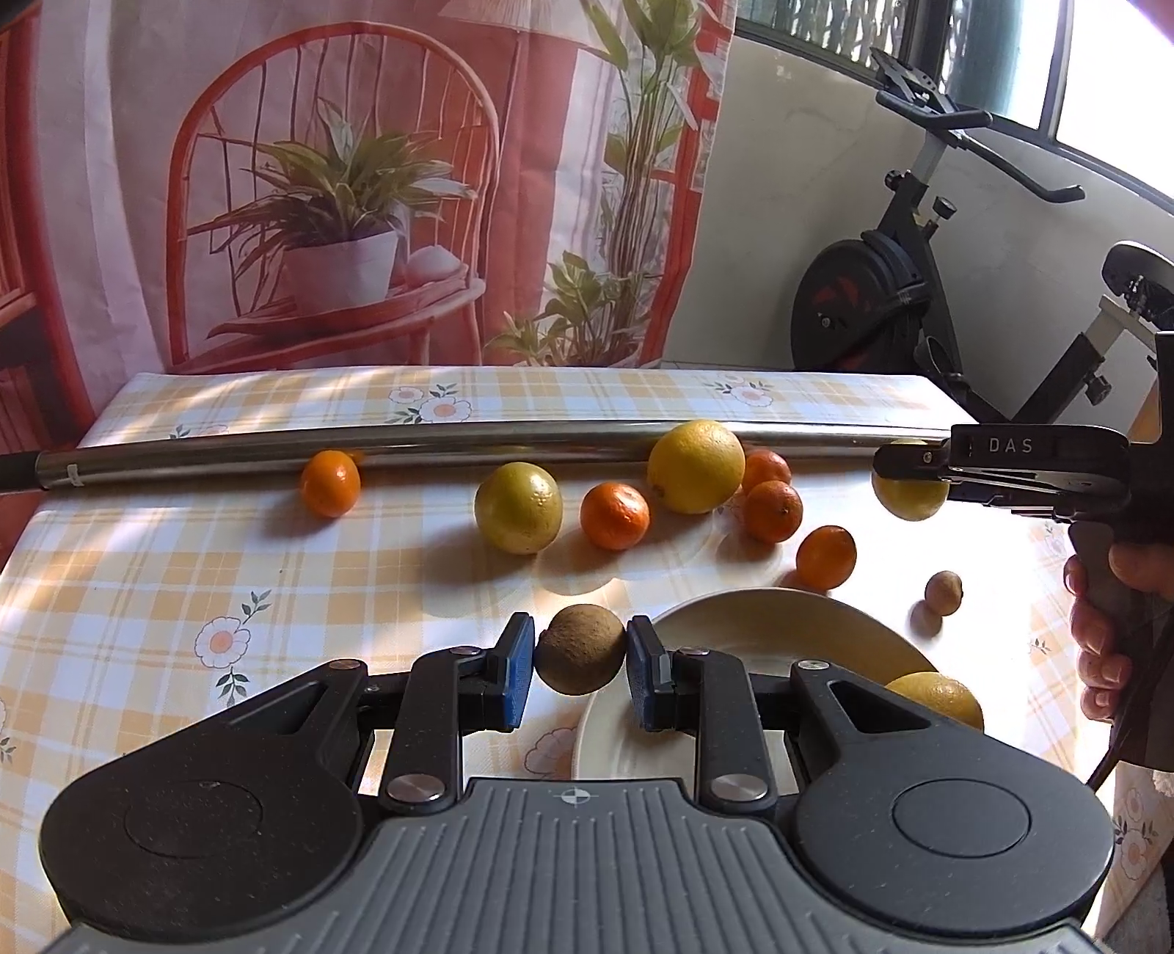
the white round plate range from camera (centimetres): 26.0
the small brown fruit near (580, 647) real width (centimetres): 2.2
